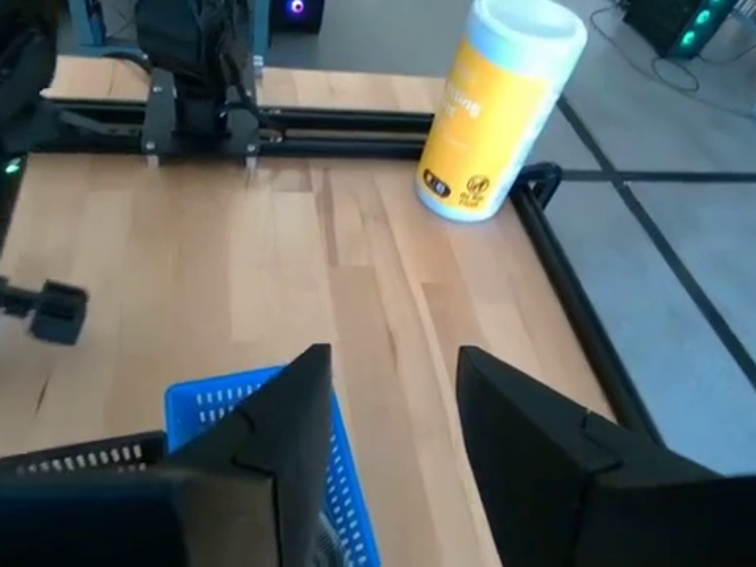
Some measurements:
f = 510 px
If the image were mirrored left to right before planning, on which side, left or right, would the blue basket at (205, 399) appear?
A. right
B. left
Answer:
A
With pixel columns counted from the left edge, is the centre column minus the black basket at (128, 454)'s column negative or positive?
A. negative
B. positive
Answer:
B
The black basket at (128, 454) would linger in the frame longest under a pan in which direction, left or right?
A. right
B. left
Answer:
B
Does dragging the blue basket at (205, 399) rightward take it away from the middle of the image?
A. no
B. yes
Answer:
A
